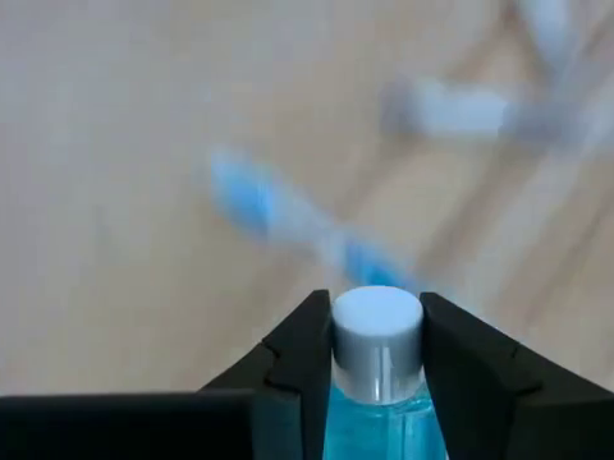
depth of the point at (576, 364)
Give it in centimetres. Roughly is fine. about 22 cm
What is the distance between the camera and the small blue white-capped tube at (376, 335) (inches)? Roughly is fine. about 3 in
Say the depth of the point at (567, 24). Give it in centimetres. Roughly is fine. about 22 cm
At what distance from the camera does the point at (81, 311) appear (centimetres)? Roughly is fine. about 16 cm
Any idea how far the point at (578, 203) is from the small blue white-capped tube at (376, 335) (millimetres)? about 191 mm
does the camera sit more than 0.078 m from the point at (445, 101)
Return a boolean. true
